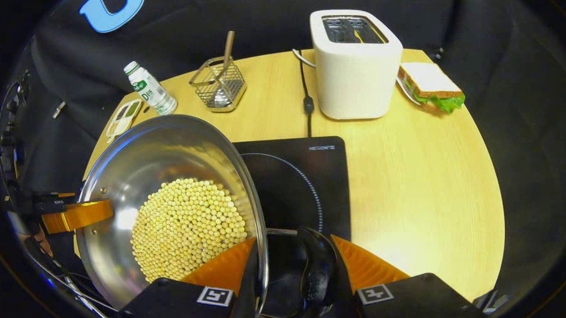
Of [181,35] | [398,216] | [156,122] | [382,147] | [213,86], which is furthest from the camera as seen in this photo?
[181,35]

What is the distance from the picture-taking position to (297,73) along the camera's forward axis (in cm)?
44.7

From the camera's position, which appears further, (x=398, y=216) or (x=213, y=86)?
(x=213, y=86)

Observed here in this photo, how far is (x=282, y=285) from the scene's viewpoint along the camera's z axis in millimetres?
186

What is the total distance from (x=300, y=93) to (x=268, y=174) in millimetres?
234

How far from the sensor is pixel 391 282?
63mm

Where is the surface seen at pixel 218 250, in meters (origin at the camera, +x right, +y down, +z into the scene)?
(-0.062, 0.099, 0.166)

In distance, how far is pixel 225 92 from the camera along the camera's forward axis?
0.38m

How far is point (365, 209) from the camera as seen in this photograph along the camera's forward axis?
258mm

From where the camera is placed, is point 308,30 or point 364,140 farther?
point 308,30

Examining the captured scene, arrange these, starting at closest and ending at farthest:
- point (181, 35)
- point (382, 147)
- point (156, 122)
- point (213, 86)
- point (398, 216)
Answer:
point (156, 122) < point (398, 216) < point (382, 147) < point (213, 86) < point (181, 35)

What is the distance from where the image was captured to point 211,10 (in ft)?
1.43

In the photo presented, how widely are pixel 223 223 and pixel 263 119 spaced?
268mm

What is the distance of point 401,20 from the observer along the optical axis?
43.6 centimetres

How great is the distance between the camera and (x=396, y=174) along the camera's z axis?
270 millimetres

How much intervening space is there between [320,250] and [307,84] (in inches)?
15.58

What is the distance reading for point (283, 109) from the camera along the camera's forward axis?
15.52 inches

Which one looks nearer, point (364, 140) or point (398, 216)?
point (398, 216)

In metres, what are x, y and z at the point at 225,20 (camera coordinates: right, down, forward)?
(-0.193, -0.505, 0.482)

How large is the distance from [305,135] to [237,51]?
0.51m

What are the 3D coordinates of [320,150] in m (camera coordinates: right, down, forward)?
(0.051, -0.013, 0.272)

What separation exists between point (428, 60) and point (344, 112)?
364 mm

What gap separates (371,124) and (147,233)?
39.2cm
